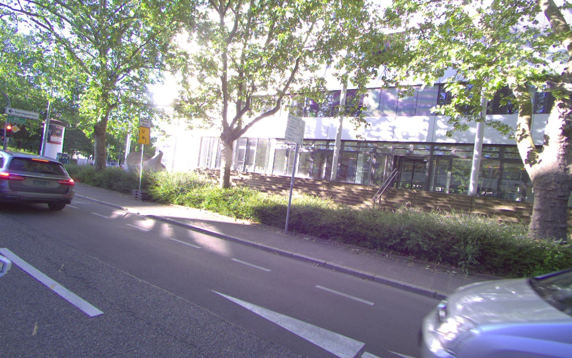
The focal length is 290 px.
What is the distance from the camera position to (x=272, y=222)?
9.85m

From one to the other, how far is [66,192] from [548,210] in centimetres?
1191

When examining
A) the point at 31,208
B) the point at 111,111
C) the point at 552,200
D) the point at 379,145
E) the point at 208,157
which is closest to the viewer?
the point at 552,200

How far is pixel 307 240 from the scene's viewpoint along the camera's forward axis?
8782 mm

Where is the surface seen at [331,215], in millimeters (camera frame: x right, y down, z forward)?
(1353, 844, 9000)

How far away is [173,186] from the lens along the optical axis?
499 inches

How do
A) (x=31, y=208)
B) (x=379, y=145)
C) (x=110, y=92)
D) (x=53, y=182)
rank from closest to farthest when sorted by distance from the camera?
(x=53, y=182)
(x=31, y=208)
(x=110, y=92)
(x=379, y=145)

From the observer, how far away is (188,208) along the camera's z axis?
1188 centimetres

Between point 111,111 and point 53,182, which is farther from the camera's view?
point 111,111

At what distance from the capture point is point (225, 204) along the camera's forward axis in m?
10.9

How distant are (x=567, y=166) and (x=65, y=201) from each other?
40.6 feet

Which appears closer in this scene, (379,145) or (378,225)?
(378,225)

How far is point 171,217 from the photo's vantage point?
32.5ft

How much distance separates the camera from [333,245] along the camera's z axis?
851cm

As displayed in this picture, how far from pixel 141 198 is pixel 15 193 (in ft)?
19.6

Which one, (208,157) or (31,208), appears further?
(208,157)

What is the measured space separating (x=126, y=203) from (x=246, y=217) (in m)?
5.35

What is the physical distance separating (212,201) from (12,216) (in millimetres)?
5665

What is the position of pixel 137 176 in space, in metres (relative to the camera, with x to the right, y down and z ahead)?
(-7.07, -0.47, 13.87)

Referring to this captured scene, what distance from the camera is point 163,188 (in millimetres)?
12597

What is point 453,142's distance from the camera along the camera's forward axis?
18.5 meters

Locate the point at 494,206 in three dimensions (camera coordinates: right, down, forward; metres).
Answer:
(9.41, 0.87, 13.32)

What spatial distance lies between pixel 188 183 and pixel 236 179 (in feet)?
25.5
